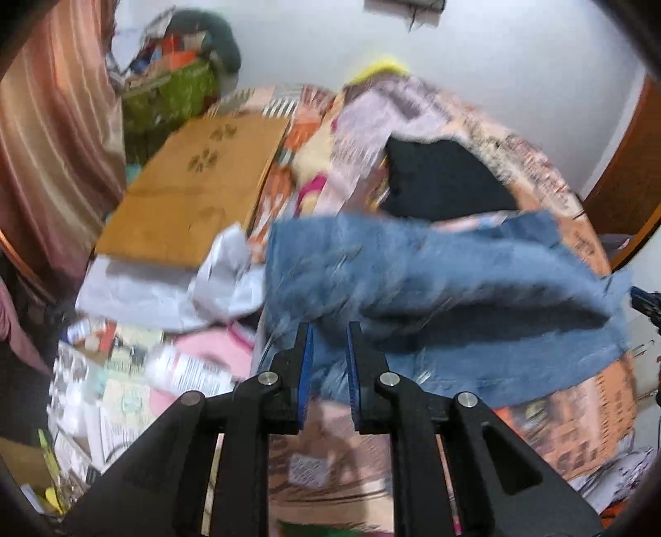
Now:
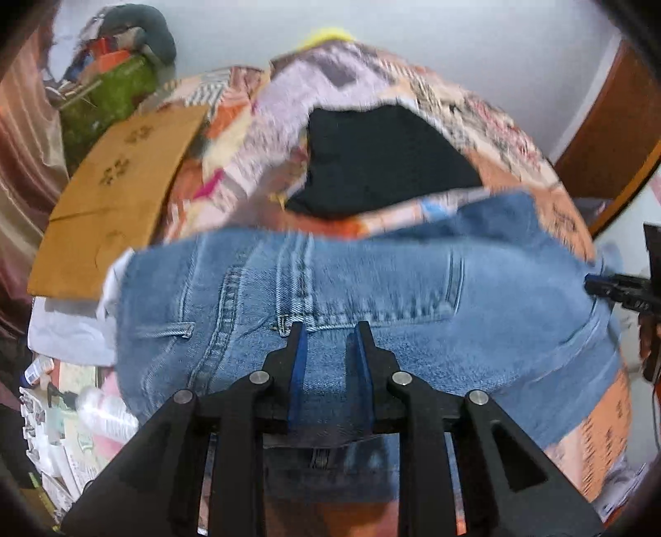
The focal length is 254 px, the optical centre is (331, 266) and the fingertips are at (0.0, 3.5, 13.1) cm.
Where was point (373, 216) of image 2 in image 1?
[445, 223]
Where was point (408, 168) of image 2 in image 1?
[466, 192]
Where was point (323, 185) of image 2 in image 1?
[406, 197]
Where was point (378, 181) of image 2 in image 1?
[445, 199]
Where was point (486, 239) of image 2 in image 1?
[525, 240]
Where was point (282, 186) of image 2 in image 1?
[372, 194]
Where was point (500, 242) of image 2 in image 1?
[535, 242]
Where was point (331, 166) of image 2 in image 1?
[410, 183]
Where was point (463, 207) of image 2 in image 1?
[506, 220]
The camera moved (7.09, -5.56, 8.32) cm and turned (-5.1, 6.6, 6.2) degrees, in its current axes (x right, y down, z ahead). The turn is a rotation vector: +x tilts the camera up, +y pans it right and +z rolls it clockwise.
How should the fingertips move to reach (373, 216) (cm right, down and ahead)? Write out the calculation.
Match in image 1: (445, 223)
Lens distortion: too large to triangulate
Estimated depth ≈ 27.9 cm
Right of the camera ≈ 4.6 cm
Down from the camera ≈ -5.7 cm
Offset = (right, down, depth) − fingertips = (4.6, -5.7, 27.9) − (0.0, 3.5, 13.1) = (4.6, -9.2, 14.8) cm
Would closing now pinch that exact spot? no
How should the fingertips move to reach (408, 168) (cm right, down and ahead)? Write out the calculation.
Match in image 1: (466, 192)
Lens distortion: too large to triangulate
Estimated depth ≈ 30.7 cm
Right of the camera ≈ 10.2 cm
Down from the camera ≈ -13.0 cm
Offset = (right, down, depth) − fingertips = (10.2, -13.0, 30.7) − (0.0, 3.5, 13.1) = (10.2, -16.5, 17.6) cm
Would closing now pinch that exact spot? no
